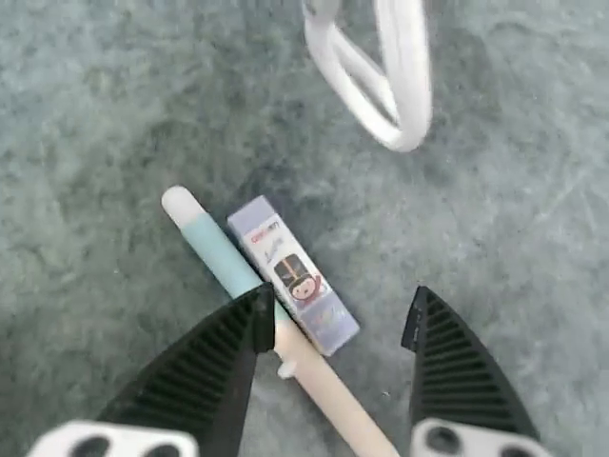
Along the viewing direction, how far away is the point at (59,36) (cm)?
Depth: 17.0 cm.

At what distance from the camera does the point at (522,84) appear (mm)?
192 mm or so.

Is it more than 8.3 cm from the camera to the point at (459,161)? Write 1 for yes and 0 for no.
1

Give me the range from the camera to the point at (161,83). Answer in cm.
Roughly 17.1 cm from the viewpoint.

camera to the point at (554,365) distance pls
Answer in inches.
That's 6.7 in.

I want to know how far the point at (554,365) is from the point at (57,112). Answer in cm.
21.8 cm or so.

